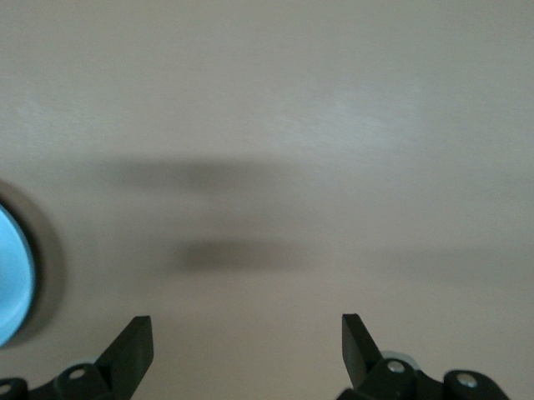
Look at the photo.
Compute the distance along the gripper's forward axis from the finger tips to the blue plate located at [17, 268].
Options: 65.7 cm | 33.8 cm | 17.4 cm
17.4 cm
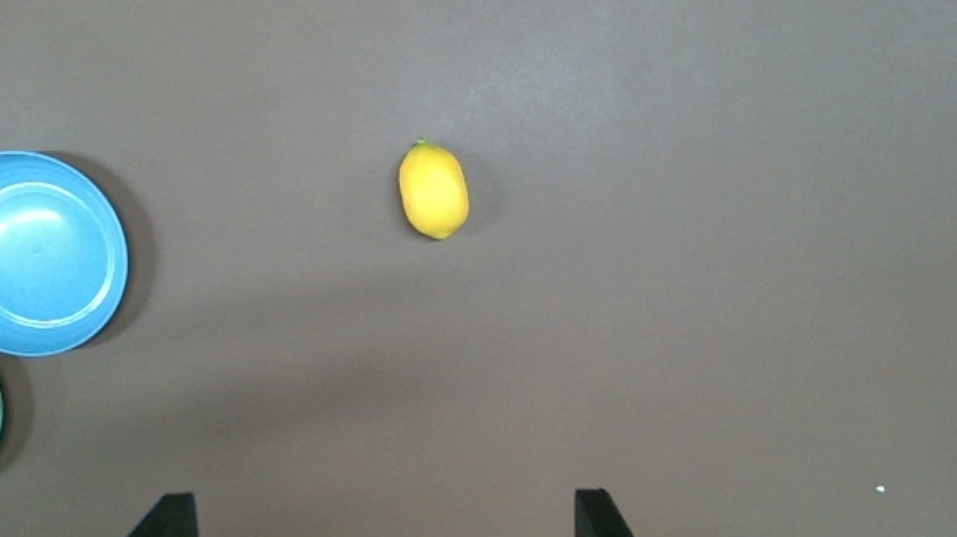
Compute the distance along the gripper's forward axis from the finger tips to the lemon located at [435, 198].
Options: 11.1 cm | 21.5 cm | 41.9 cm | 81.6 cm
41.9 cm
